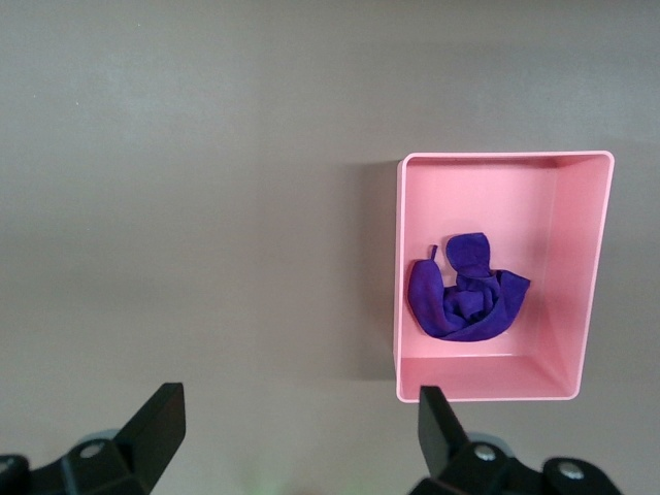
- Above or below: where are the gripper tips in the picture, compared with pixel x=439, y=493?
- Above
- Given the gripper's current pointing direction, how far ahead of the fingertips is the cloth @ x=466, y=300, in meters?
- 0.380 meters
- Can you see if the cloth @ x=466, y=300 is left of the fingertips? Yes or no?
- No
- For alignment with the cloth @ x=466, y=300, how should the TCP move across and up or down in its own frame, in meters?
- 0.199 meters to the right and 0.056 meters down
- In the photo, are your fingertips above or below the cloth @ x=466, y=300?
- Below
